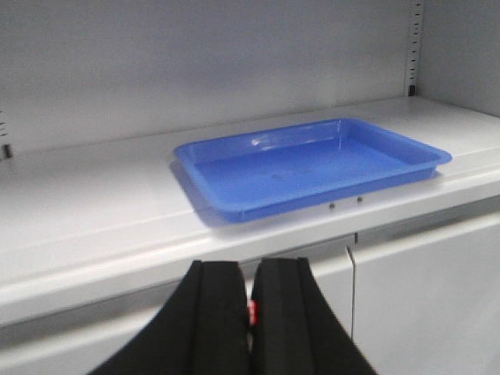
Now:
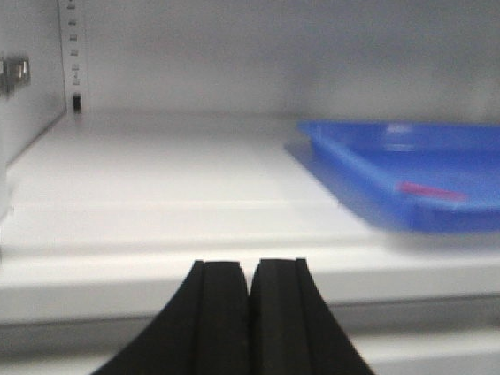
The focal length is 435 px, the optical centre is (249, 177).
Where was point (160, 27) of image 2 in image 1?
[62, 80]
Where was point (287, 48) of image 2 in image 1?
[168, 77]
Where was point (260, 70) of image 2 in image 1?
[150, 97]
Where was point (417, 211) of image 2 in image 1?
[222, 216]
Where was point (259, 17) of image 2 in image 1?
[140, 58]
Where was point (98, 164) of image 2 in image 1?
[32, 208]
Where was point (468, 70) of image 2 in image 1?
[314, 68]
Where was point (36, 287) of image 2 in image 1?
[9, 302]
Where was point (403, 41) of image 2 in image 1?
[259, 56]
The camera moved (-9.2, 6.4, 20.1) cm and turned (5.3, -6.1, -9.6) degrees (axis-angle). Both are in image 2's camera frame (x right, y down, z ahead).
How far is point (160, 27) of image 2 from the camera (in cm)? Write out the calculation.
In image 1: (62, 80)
Lens distortion: small
With the camera's turn undone = (62, 80) rotated by (-5.3, 6.1, 9.6) degrees = (132, 100)
Disparity in y = 100 − 27 = 73 px
Pixels from centre = 100 − 177 = -77 px
Depth = (focal length × move down − pixels from centre × move ahead) ÷ disparity = (435 × 6.4 − (-77) × 20.1) ÷ 73 = (2784 − (-1547.7)) ÷ 73 = 4331.7 ÷ 73 = 59.3 cm
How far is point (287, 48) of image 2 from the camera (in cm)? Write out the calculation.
In image 1: (168, 77)
Lens distortion: small
With the camera's turn undone = (168, 77) rotated by (-5.3, 6.1, 9.6) degrees = (230, 112)
Disparity in y = 112 − 48 = 64 px
Pixels from centre = 112 − 177 = -65 px
Depth = (focal length × move down − pixels from centre × move ahead) ÷ disparity = (435 × 6.4 − (-65) × 20.1) ÷ 64 = (2784 − (-1306.5)) ÷ 64 = 4090.5 ÷ 64 = 63.9 cm
